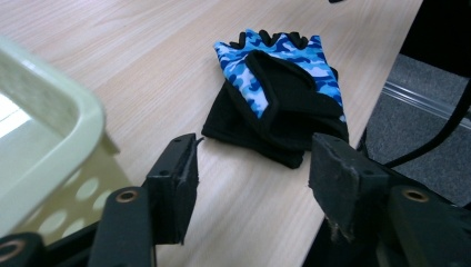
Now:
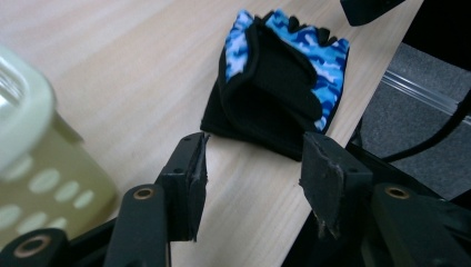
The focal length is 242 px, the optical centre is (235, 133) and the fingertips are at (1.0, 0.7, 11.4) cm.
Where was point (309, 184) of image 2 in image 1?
[319, 186]
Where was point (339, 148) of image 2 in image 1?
[351, 150]
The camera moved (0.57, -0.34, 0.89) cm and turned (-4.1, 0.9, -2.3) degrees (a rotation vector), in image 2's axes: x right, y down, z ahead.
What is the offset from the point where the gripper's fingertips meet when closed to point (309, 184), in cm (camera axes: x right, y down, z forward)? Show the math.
Same point in image 1: (319, 186)
Lens distortion: small
Without the rotation = (319, 186) rotated by (4.1, -0.9, 2.3) degrees = (312, 171)
Disparity in y = 171 - 184 = -13 px
Pixels from centre = 171 - 133 = 38 px
Depth = (focal length * move down - pixels from centre * move ahead) / disparity = (242 * (-0.34) - 38 * 0.89) / (-13) = (-82.28 - 33.82) / (-13) = -116.1 / (-13) = 8.9 cm
Right of the camera = (x - centre x) * depth / focal length = (309 - 235) * 8.9 / 242 = 2.7 cm
Down from the camera = (y - centre y) * depth / focal length = (184 - 133) * 8.9 / 242 = 1.9 cm
From the fingertips = (right, down, depth) - fingertips = (2.7, 1.9, 8.9) - (1.0, 0.7, 11.4) = (1.7, 1.2, -2.5) cm
If I closed now, would that point be between the fingertips? maybe
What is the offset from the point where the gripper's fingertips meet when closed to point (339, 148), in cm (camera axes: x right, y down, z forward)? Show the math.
Same point in image 1: (351, 150)
Lens distortion: small
Without the rotation = (351, 150) rotated by (4.1, -0.9, 2.3) degrees = (346, 137)
Disparity in y = 137 - 148 = -11 px
Pixels from centre = 137 - 133 = 4 px
Depth = (focal length * move down - pixels from centre * move ahead) / disparity = (242 * (-0.34) - 4 * 0.89) / (-11) = (-82.28 - 3.56) / (-11) = -85.84 / (-11) = 7.8 cm
Right of the camera = (x - centre x) * depth / focal length = (339 - 235) * 7.8 / 242 = 3.4 cm
Down from the camera = (y - centre y) * depth / focal length = (148 - 133) * 7.8 / 242 = 0.5 cm
From the fingertips = (right, down, depth) - fingertips = (3.4, 0.5, 7.8) - (1.0, 0.7, 11.4) = (2.4, -0.2, -3.6) cm
If I closed now, would that point be between the fingertips? maybe
